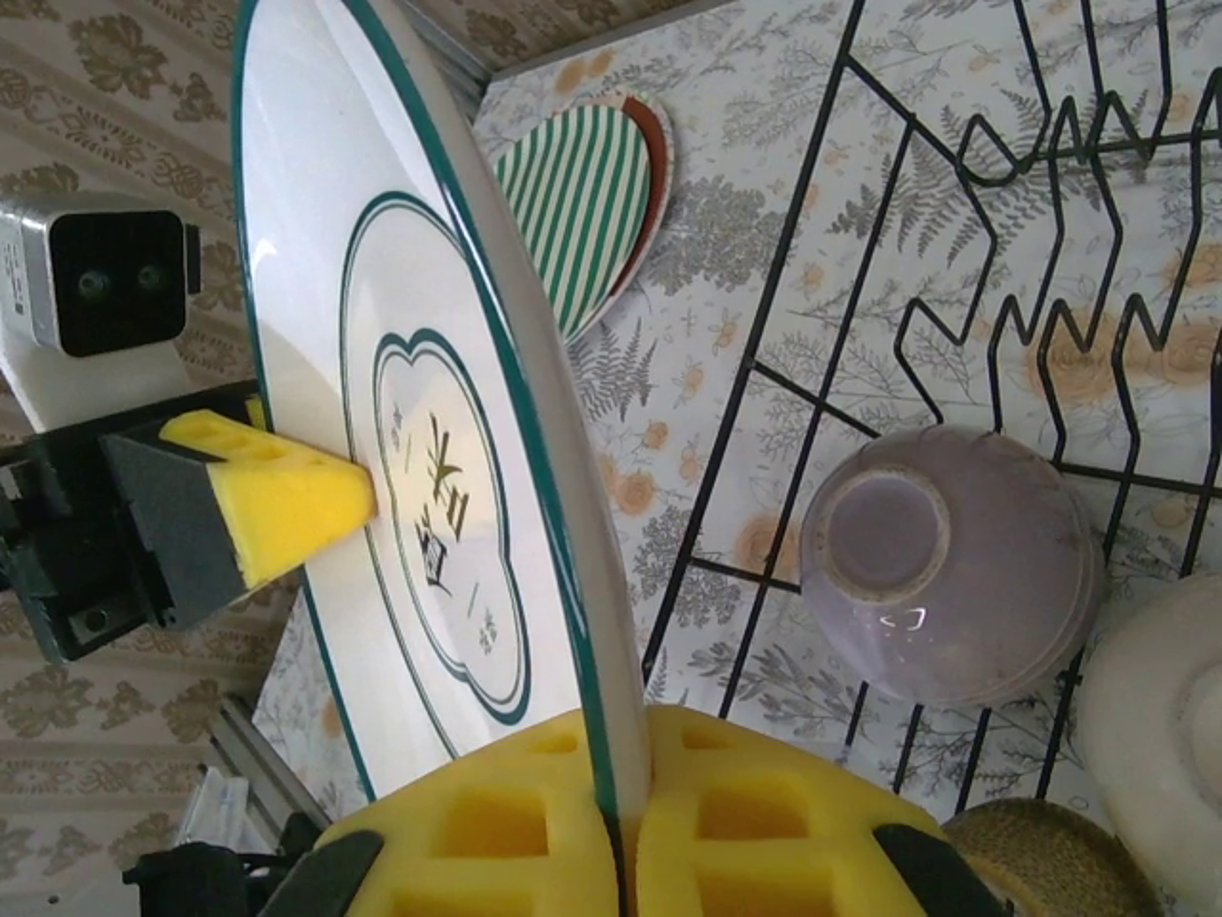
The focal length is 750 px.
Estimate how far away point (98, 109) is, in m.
0.634
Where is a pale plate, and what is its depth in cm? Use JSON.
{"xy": [472, 616], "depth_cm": 15.1}
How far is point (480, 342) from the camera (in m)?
0.115
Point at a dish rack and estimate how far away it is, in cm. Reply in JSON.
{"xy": [1093, 142], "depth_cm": 34.7}
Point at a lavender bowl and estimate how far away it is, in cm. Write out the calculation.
Location: (951, 558)
Edge pixels: (863, 450), (1040, 685)
Apparent size = √((1040 - 863)² + (685 - 450)²) = 294 px
Real size ≈ 10.4 cm
Depth = focal length × real size / apparent size = 750 × 10.4 / 294 = 26.5 cm
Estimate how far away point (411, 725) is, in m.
0.200
